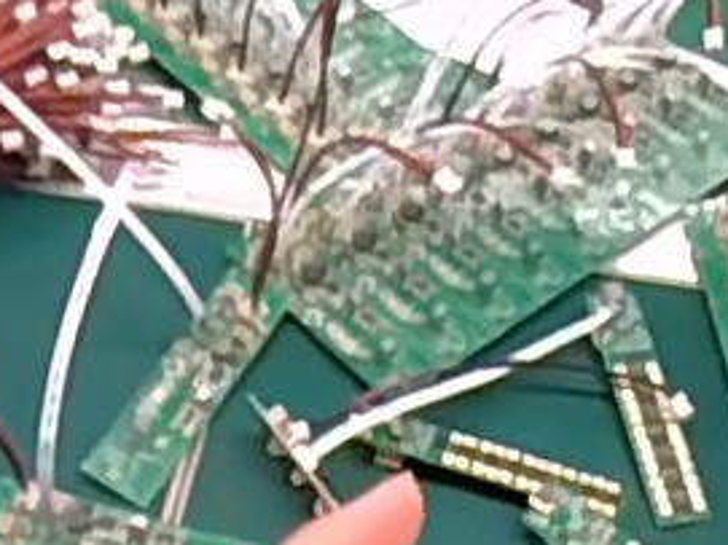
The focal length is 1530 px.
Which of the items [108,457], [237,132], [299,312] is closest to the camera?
[108,457]

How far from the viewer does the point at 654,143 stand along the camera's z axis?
54.9 cm

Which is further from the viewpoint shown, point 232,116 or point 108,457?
point 232,116

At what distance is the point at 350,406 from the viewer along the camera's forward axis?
0.464m

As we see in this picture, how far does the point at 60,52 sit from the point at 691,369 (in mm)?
230

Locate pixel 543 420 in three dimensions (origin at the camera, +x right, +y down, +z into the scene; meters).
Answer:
(0.055, 0.045, 0.469)

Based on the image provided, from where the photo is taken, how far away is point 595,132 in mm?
550

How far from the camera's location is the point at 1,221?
0.515 meters

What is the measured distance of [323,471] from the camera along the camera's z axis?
445 mm

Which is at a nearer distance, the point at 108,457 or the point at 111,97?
the point at 108,457

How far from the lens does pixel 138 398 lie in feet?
1.515

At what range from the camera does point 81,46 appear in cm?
51.7

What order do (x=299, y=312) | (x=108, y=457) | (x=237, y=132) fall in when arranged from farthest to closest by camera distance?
(x=237, y=132), (x=299, y=312), (x=108, y=457)

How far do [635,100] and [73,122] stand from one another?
202 mm

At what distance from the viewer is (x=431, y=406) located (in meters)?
0.465

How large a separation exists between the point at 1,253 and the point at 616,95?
8.90 inches

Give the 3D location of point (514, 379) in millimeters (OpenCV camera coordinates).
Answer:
(47, 34, 477)

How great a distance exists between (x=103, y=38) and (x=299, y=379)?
0.140 meters

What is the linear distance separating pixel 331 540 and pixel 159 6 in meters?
0.388

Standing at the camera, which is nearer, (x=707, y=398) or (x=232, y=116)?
(x=707, y=398)

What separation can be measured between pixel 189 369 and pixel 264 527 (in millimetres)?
59

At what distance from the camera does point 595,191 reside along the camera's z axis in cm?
53.4

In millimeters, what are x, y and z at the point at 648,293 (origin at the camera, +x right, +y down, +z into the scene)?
(94, 7, 500)
